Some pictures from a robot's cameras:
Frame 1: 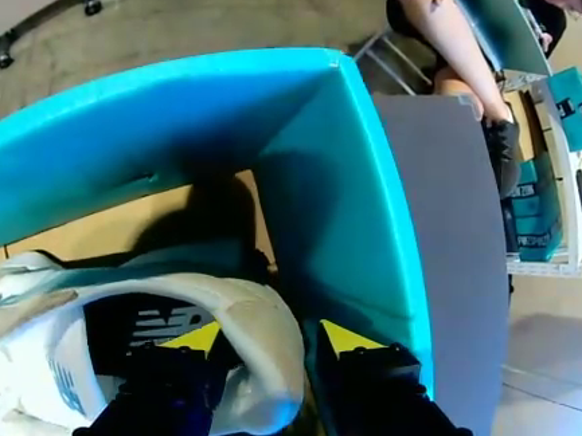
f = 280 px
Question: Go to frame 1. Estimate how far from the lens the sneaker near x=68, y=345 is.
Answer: 2.9in or so.

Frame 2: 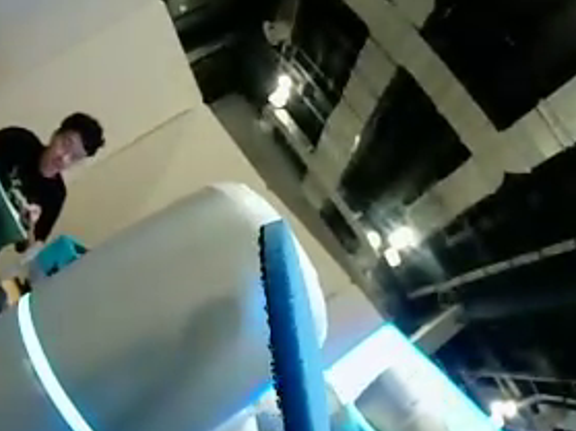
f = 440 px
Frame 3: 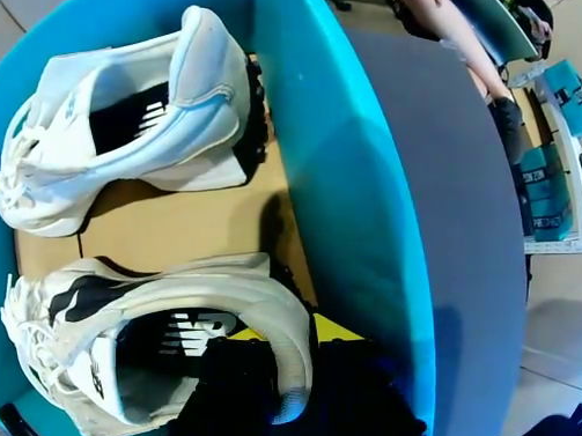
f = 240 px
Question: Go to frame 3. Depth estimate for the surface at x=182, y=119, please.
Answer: Close to 3.8in.

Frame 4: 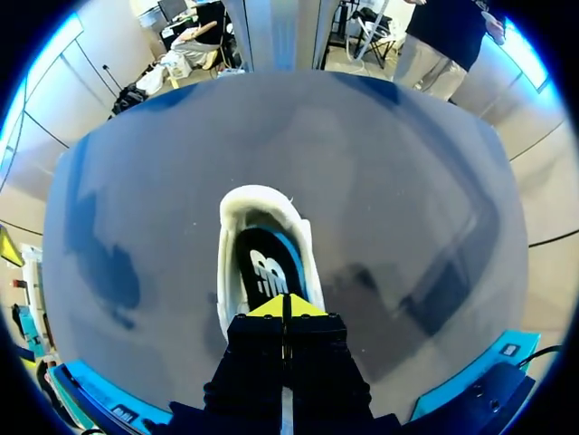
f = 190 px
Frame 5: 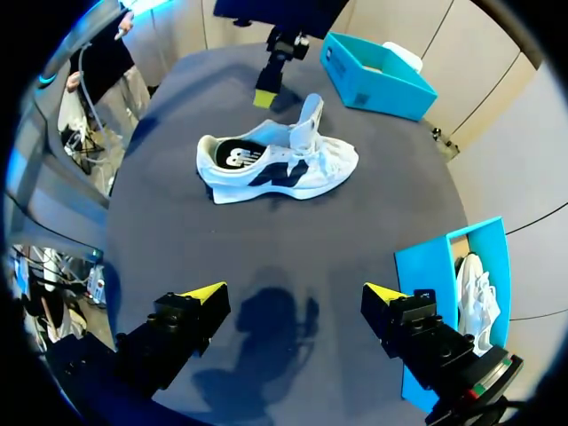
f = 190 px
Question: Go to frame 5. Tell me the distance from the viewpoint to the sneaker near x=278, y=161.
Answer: Its depth is about 10.3in.

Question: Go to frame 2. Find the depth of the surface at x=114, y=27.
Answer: 84.4in or so.

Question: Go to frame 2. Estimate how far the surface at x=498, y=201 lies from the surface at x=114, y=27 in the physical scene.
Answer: Around 167.9in.

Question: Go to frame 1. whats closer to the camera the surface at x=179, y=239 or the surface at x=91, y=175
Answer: The surface at x=91, y=175 is closer.

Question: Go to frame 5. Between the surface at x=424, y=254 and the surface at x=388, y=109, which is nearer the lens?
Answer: The surface at x=424, y=254 is closer.

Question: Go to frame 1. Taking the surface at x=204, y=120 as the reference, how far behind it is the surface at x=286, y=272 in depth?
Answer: 3.9in more distance.

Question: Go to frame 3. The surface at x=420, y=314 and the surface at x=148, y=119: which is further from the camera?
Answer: Looks like the surface at x=148, y=119.

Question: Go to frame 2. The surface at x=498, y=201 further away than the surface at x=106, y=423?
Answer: yes

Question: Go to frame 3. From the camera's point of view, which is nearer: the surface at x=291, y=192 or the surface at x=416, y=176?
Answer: The surface at x=291, y=192 is closer to the camera.

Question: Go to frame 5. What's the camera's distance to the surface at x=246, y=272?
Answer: The camera is 11.5in from the surface at x=246, y=272.

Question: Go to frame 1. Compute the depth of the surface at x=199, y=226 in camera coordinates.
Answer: It's 7.4in away.

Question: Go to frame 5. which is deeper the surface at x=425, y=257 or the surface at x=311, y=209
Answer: It would be the surface at x=311, y=209.

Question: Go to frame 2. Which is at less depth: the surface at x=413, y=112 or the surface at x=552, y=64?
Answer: Should be the surface at x=552, y=64.

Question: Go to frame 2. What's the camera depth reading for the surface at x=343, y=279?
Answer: It's 88.8in away.

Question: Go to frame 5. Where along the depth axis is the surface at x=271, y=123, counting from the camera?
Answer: Looks like 10.1in.

